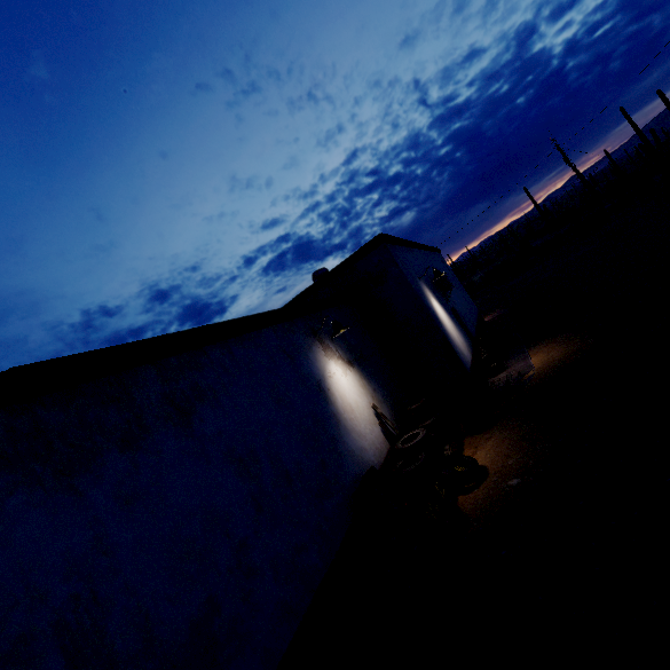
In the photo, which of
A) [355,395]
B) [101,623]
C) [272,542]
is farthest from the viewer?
[355,395]

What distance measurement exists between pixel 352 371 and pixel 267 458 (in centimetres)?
356

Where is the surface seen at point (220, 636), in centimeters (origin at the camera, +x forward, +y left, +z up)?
(318, 99, -260)

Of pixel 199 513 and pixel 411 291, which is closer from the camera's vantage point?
pixel 199 513

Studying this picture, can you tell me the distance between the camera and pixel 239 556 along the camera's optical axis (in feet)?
12.1

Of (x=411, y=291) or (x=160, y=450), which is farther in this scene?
(x=411, y=291)

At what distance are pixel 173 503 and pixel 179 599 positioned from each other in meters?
0.76

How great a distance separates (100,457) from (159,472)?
0.56 m

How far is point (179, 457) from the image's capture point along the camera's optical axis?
3.71m

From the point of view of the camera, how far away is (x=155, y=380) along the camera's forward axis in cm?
393

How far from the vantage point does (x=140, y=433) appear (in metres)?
3.51

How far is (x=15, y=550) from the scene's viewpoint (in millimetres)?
2420

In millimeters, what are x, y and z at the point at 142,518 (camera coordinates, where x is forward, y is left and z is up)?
(3148, 1666, -1587)

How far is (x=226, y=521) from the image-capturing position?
3.77 meters

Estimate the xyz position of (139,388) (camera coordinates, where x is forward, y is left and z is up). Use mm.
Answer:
(3733, 2025, -559)

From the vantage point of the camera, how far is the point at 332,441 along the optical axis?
601 cm

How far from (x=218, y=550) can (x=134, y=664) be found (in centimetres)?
101

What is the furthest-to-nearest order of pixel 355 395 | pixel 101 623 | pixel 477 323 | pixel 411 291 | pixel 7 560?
pixel 477 323 > pixel 411 291 > pixel 355 395 > pixel 101 623 > pixel 7 560

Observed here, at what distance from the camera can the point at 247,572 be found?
3.68 m

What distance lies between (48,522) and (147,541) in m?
0.77

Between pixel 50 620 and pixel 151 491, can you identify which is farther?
pixel 151 491

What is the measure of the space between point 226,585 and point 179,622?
1.70ft

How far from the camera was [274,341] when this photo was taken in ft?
20.1
